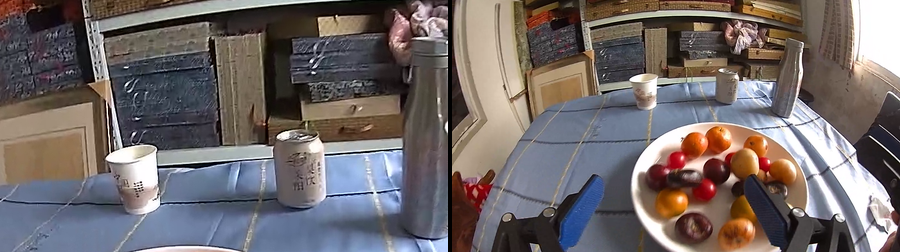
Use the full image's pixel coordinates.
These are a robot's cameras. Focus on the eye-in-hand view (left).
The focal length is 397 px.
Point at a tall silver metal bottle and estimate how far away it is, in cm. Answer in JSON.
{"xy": [433, 139], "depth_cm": 36.0}
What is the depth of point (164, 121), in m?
1.436
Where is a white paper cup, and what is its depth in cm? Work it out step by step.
Location: (134, 178)
Endpoints: (128, 146), (152, 210)
Size in the image = √((152 − 128)² + (210 − 146)²) = 68 px
True size ≈ 9.7 cm
Distance = focal length × true size / size in the image = 397 × 9.7 / 68 = 56.6 cm
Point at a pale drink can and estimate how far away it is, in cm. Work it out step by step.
Location: (299, 168)
Endpoints: (274, 170), (324, 167)
Size in the image = √((324 − 274)² + (170 − 167)²) = 50 px
True size ≈ 6.3 cm
Distance = focal length × true size / size in the image = 397 × 6.3 / 50 = 50.0 cm
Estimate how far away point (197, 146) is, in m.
1.453
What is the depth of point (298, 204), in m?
0.494
